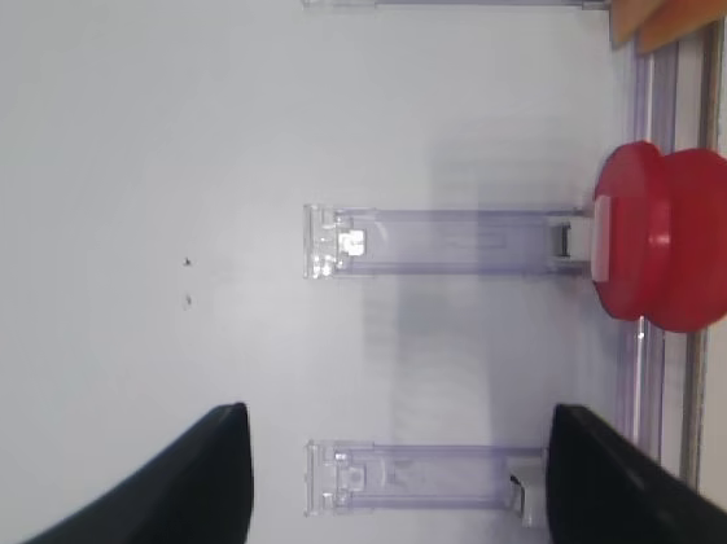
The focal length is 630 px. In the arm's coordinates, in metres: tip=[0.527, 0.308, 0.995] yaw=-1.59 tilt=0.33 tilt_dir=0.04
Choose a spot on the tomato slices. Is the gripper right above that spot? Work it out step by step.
Tomato slices: pixel (674, 237)
Going straight down, the gripper lands at: (403, 317)
Error right in the picture ≈ 0.110 m
Error up in the picture ≈ 0.039 m
Picture right, in the arm's axes = (cos(yaw), sin(yaw)) = (cos(-1.59), sin(-1.59)) = (-0.019, -1.000)
Picture up, in the arm's axes = (-sin(yaw), cos(yaw)) = (1.000, -0.019)
Move = error right × picture right + error up × picture up = 0.110 × (-0.019, -1.000) + 0.039 × (1.000, -0.019) = (0.037, -0.111) m
Goal = tip + move = (0.527, 0.308) + (0.037, -0.111) = (0.564, 0.197) m
Distance to move = √(0.037² + (-0.111)²) = 0.117 m
Lined up (within 0.02 m)? 0.117 ≥ 0.02, so no
